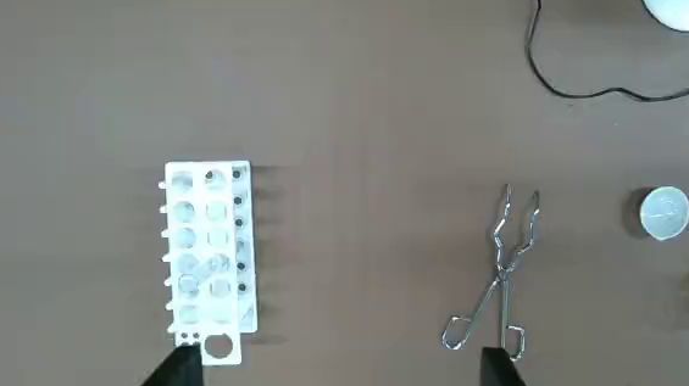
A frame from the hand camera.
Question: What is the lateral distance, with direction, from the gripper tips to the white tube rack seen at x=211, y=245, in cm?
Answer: 16.7 cm left

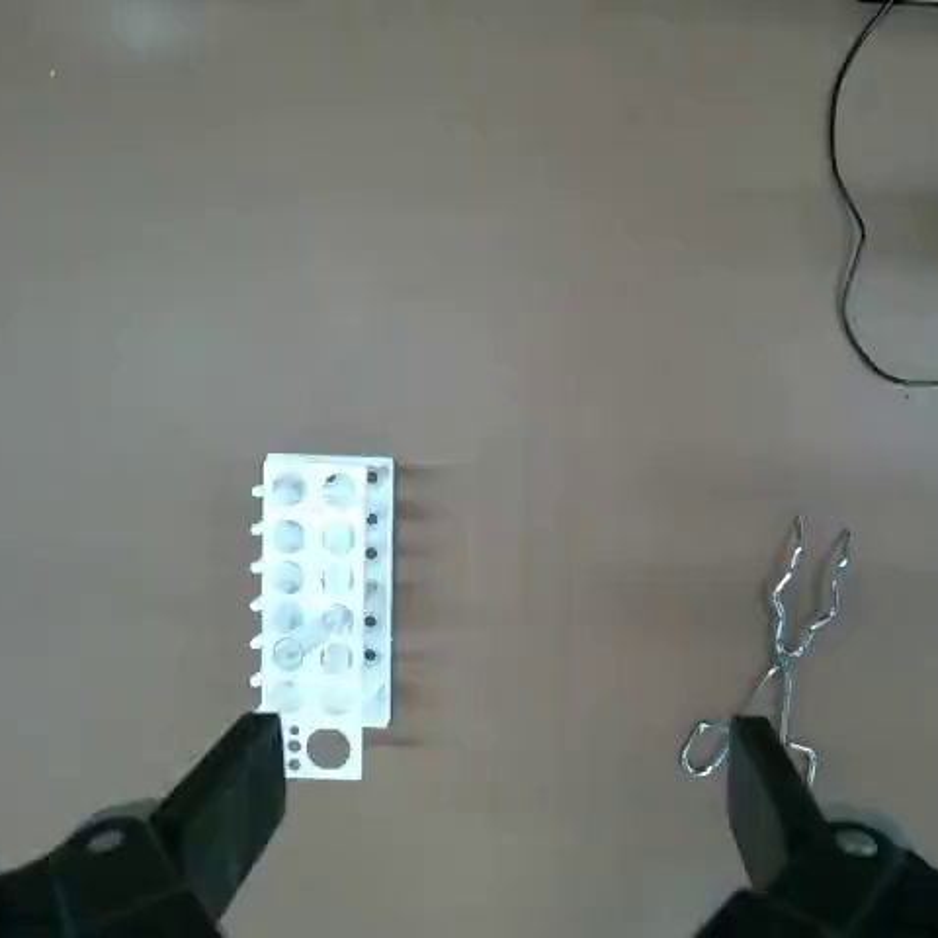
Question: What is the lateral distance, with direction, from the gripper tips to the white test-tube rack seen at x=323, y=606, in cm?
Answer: 15.4 cm left

